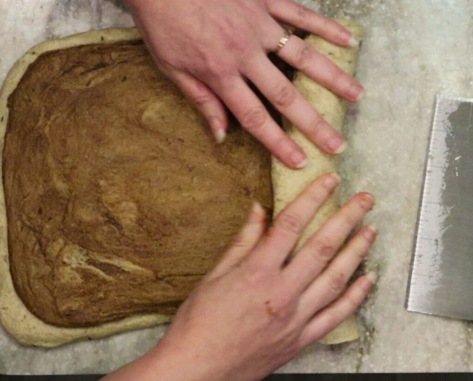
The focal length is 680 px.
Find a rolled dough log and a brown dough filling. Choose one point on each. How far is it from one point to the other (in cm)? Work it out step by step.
Rolled dough log: pixel (319, 158), depth ≈ 47.0 cm
Brown dough filling: pixel (118, 187), depth ≈ 47.9 cm
Difference in the image plane ≈ 14.1 cm
Depth difference = 47.9 - 47.0 = 0.9 cm
Straight-line distance = sqrt(difference in the image plane^2 + depth difference^2) = sqrt(14.1^2 + 0.9^2) = 14.1 cm
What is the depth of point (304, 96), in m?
0.471
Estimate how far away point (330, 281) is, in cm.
46.2
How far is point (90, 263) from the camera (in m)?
0.495
